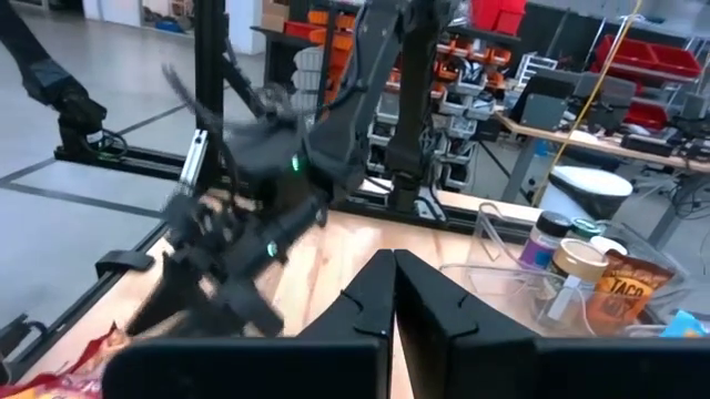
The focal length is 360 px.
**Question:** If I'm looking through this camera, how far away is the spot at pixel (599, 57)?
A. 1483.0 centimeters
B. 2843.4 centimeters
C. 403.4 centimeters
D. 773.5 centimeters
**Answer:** C

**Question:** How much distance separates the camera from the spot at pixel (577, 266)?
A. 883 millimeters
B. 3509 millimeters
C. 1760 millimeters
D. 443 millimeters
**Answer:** D

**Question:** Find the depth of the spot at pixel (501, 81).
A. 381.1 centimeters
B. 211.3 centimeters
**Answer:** B

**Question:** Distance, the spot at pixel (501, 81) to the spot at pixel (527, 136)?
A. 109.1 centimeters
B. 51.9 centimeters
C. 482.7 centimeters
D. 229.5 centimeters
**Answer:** B

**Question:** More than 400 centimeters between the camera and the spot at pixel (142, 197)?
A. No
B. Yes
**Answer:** A

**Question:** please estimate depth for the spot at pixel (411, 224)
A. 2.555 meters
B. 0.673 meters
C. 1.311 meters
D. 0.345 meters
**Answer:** B

